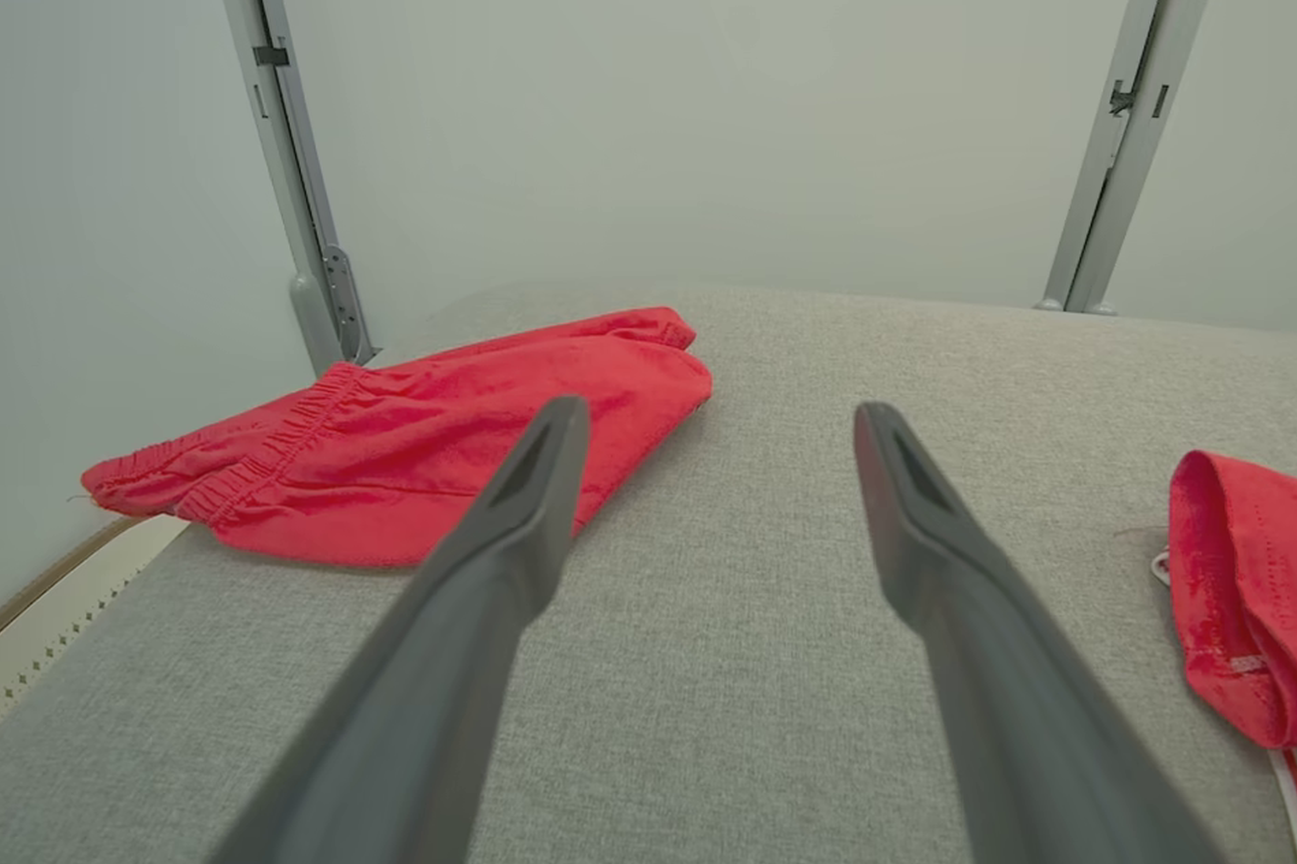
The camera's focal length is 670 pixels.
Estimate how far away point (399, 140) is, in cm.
84.7
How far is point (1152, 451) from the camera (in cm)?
33.1
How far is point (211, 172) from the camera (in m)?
0.667
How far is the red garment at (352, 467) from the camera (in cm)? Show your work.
Physical span ≈ 27.9 cm
Edges: (118, 511), (699, 404)
Apparent span = √((699 - 118)² + (511 - 404)²) = 591 px
Depth = focal length · physical span / apparent span = 670 · 27.9 / 591 = 31.6 cm
